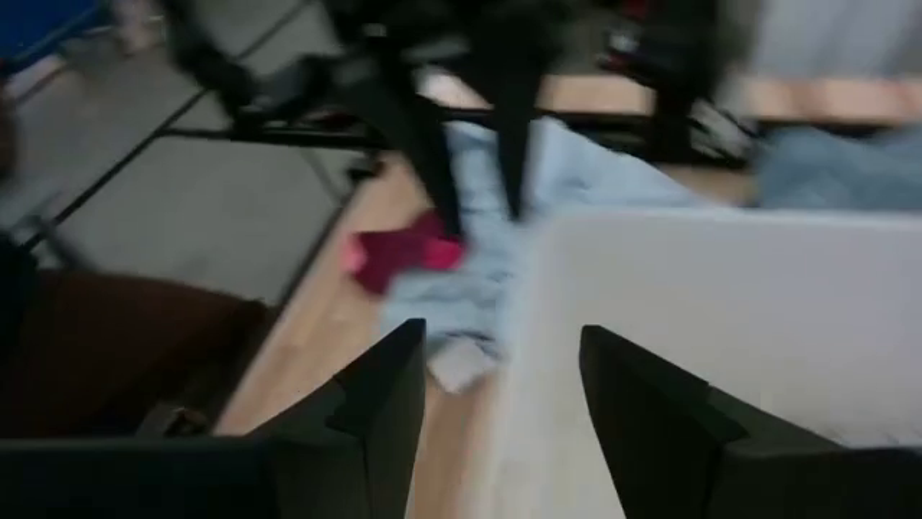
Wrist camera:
Tell me how far the end effector's fingertips are from the light blue garment at (x=584, y=175).
Options: 19.6 cm | 35.0 cm
=> 35.0 cm
